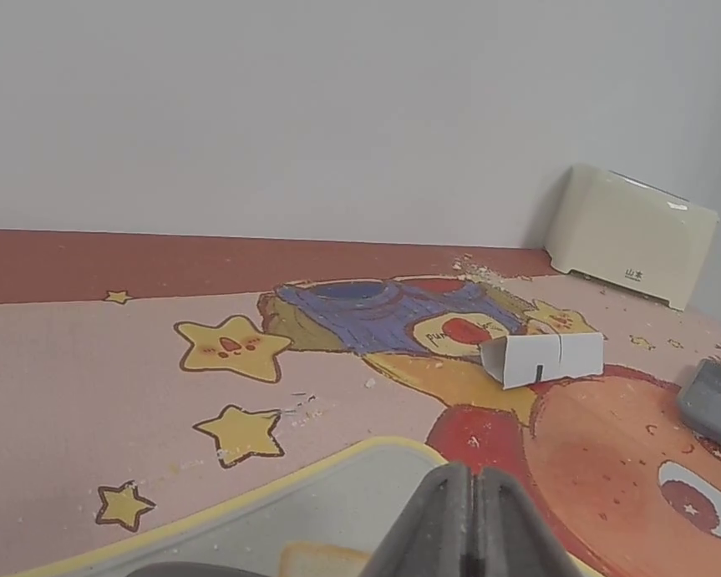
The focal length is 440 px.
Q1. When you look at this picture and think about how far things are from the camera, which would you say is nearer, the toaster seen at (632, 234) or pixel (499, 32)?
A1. pixel (499, 32)

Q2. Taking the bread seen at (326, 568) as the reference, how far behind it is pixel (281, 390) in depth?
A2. 3.3in

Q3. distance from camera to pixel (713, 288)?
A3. 35.8in

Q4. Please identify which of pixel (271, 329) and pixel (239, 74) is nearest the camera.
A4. pixel (271, 329)

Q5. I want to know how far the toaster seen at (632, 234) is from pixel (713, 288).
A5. 26.6in

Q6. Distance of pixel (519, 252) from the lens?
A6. 23.4in

